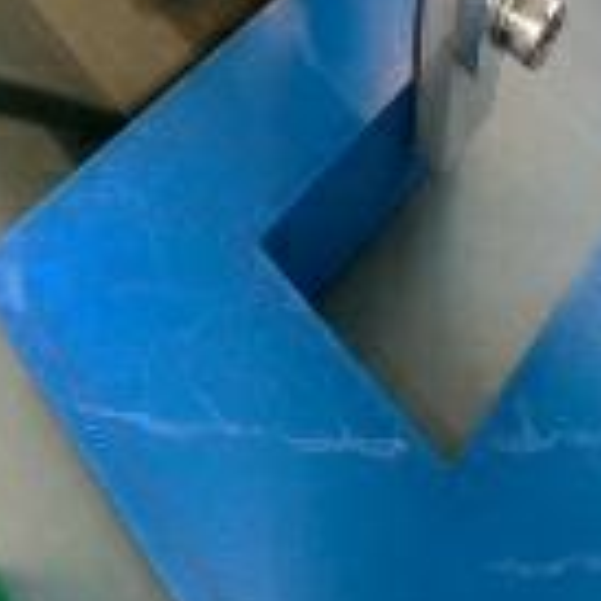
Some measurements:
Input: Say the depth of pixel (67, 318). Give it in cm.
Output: 11.6 cm
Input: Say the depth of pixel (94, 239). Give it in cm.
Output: 12.0 cm
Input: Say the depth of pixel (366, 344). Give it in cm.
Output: 14.2 cm
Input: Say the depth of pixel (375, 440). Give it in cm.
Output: 10.2 cm
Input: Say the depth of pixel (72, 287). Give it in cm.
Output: 11.7 cm
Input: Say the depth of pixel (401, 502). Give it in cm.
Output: 9.9 cm
